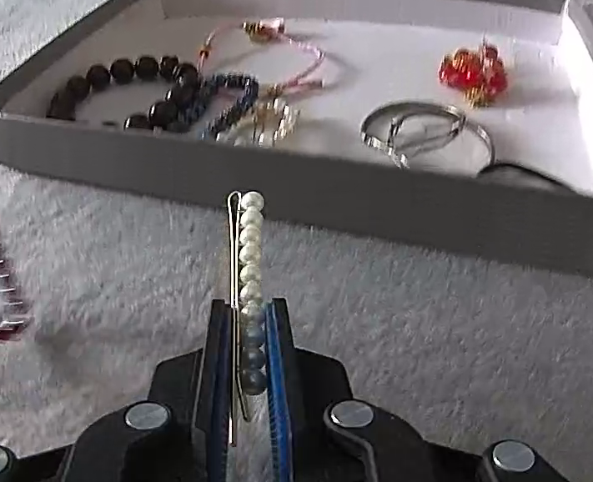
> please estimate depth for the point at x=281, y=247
18.7 cm.
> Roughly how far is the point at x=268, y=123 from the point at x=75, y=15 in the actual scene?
25.7 cm.
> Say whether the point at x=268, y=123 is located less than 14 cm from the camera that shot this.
No.
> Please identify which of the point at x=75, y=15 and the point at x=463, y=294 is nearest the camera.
The point at x=463, y=294.
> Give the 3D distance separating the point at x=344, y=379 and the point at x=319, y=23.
27.3 cm.
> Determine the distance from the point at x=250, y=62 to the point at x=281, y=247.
14.6 cm.
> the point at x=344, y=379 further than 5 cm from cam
Yes.
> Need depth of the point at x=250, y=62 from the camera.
28.5 cm.
